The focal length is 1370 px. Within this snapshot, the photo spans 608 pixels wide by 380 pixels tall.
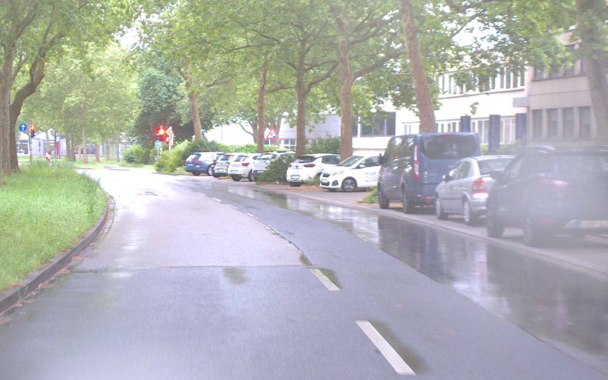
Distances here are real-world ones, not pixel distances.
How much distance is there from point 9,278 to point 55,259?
3950mm

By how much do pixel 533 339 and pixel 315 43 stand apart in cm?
5405

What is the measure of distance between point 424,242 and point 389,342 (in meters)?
22.4

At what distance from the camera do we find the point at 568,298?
2155 cm

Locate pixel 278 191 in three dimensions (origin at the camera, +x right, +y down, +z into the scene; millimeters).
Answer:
(-1175, 68, 62670)

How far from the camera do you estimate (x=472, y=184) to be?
95.5 ft

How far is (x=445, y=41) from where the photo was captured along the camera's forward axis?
165 ft

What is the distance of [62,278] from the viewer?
58.3 feet

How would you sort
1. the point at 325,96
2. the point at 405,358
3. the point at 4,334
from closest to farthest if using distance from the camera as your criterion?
the point at 405,358, the point at 4,334, the point at 325,96

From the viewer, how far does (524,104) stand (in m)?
70.8

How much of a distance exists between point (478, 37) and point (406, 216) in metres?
21.3

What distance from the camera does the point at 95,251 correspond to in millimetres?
22371

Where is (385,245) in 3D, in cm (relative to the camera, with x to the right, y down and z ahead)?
(137, 92, 2295)

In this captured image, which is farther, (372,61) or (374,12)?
(372,61)

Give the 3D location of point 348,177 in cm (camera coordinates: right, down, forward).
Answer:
(168, -46, 5237)

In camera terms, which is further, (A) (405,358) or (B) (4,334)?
(B) (4,334)

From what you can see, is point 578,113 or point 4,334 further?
point 578,113

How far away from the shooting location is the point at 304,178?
2232 inches

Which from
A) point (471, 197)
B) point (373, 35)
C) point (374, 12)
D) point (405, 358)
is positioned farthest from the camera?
point (373, 35)

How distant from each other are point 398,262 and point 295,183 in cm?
4211

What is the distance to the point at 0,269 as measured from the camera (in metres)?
16.1

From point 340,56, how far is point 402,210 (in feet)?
101

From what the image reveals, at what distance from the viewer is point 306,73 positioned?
230 ft
